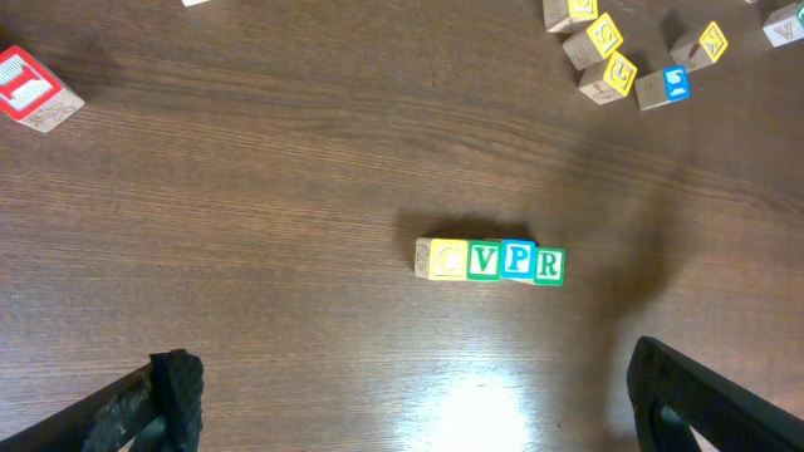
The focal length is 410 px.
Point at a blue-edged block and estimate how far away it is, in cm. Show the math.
Pixel: (518, 249)
Edges: (517, 279), (519, 240)
Size in pixels = sqrt((519 - 517)^2 + (279 - 240)^2) = 39 px
True size ≈ 3.1 cm
Depth = focal length * true size / size in pixels = 410 * 3.1 / 39 = 32.6 cm
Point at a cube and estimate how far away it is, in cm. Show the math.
Pixel: (607, 80)
Edges: (593, 67), (627, 92)
Size in pixels = sqrt((627 - 593)^2 + (92 - 67)^2) = 42 px
True size ≈ 3.8 cm
Depth = focal length * true size / size in pixels = 410 * 3.8 / 42 = 37.1 cm
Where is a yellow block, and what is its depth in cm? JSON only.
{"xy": [604, 33], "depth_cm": 35.1}
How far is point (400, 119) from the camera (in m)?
0.320
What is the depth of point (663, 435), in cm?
8.3
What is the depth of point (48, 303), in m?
0.245
